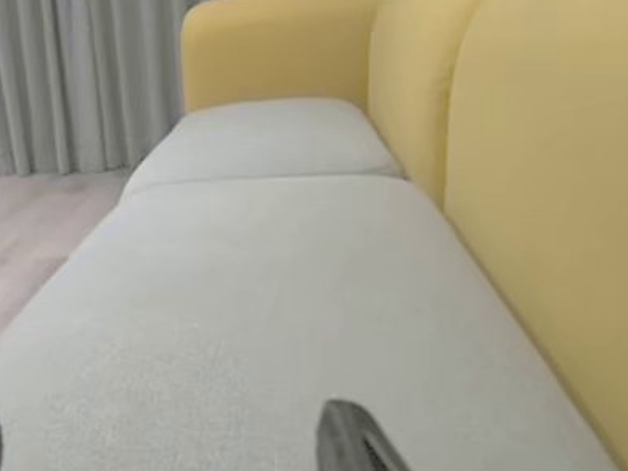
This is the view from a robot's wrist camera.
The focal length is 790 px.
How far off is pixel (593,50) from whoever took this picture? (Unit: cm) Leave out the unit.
80.5
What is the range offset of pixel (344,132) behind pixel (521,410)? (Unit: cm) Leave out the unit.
129.0
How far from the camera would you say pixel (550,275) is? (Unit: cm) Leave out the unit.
84.2
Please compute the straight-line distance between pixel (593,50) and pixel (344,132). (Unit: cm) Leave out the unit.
113.3
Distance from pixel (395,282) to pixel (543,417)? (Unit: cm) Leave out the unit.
28.2
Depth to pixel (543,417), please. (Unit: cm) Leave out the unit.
62.3
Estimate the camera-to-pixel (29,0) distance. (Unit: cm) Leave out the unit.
333.7
